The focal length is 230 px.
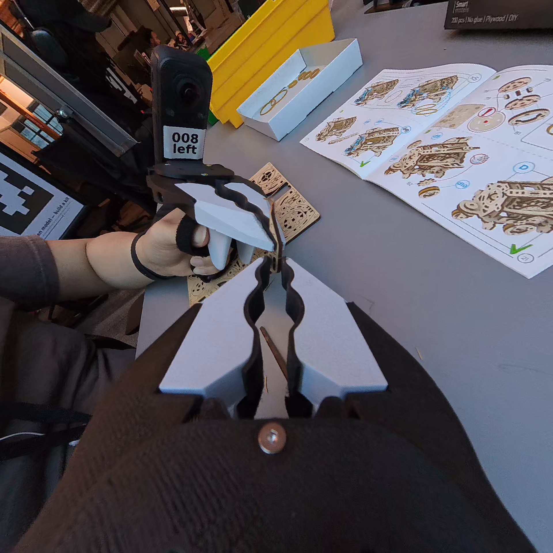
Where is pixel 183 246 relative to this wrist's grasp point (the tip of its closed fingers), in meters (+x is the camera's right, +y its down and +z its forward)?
(-0.075, -0.012, 0.038)

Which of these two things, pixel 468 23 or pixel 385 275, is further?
pixel 468 23

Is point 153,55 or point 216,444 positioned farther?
point 153,55

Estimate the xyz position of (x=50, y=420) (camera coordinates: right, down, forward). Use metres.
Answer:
(-0.236, 0.151, 0.242)

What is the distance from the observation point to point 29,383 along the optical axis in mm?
264

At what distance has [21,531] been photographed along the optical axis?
20.1 cm

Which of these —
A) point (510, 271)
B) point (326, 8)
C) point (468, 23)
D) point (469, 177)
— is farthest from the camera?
point (326, 8)

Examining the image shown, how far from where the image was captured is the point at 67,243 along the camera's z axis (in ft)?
1.22

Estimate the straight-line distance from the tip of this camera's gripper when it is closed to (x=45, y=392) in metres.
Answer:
0.32

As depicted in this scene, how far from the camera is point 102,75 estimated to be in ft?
3.07

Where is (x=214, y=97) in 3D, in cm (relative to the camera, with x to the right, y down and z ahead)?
(-12.4, -35.7, 46.2)

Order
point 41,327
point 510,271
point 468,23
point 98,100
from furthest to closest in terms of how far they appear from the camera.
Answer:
point 98,100
point 41,327
point 468,23
point 510,271

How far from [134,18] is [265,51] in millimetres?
6139

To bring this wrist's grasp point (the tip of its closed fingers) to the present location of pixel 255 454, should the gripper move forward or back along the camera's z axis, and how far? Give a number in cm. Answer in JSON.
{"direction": "back", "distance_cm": 10.5}

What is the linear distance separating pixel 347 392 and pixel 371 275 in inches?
5.04

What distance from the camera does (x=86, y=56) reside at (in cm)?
86.3

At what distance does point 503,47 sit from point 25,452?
23.16 inches

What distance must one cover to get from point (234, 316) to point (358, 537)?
64 mm

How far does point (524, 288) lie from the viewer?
0.12m

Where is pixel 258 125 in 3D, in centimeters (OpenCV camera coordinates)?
(-3.1, -26.2, 40.2)

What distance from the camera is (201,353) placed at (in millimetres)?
73

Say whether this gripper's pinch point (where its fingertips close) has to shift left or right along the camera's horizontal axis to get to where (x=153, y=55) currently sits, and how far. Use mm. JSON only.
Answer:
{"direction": "left", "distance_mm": 90}

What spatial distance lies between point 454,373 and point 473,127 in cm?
19.2

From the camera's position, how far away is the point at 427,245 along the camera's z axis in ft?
0.54

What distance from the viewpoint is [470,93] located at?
0.21 metres

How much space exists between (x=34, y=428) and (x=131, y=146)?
74.5cm
